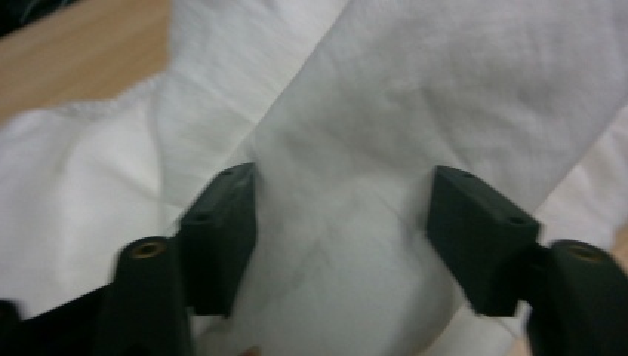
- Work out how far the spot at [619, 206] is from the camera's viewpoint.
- 15 cm
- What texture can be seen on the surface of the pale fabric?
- It has soft creases and wrinkles across it.
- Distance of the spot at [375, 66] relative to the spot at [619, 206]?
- 14 cm
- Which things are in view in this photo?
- White fabric, dark gripper fingers, a wooden surface
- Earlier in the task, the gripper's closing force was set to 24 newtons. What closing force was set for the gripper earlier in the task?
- 24 newtons
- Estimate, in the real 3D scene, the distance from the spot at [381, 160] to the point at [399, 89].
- 3 cm
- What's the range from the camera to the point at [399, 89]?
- 14 cm
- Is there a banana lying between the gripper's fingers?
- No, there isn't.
